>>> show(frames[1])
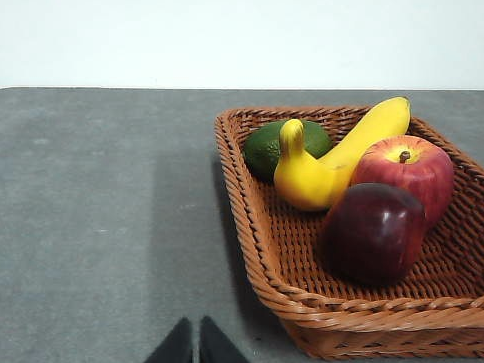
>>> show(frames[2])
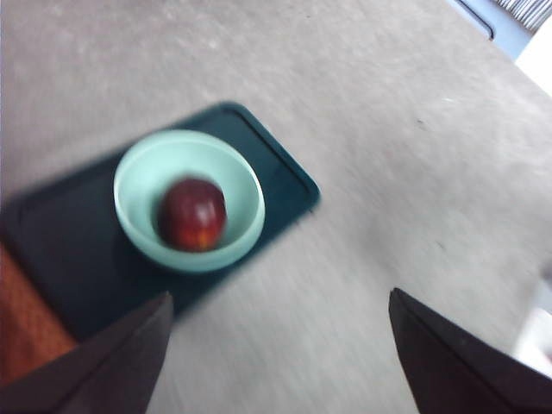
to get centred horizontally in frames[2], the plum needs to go right.
